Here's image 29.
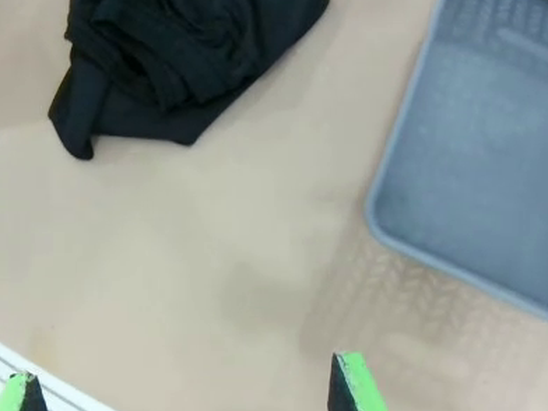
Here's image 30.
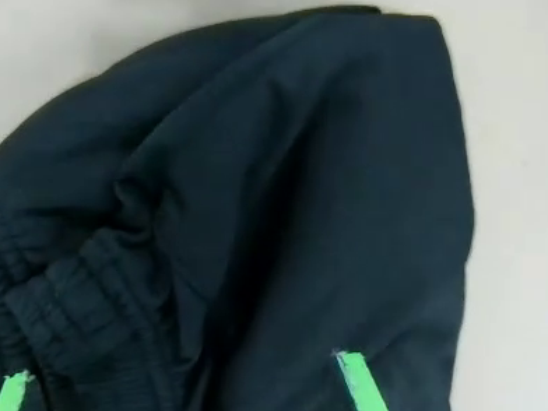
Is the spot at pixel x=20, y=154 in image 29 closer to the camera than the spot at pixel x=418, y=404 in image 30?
No
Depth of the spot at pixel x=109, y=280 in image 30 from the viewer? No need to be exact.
15 cm
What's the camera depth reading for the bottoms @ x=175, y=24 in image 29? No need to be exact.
44 cm
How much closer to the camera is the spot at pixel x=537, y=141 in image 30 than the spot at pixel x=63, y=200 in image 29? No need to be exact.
27 cm
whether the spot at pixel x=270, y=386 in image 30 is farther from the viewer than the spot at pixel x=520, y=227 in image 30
No
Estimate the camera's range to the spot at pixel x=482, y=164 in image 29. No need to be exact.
44 cm
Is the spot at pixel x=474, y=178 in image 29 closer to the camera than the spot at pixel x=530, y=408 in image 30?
No
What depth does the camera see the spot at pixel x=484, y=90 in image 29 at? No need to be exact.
44 cm
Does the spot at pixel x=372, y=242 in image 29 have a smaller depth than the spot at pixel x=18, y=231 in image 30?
No
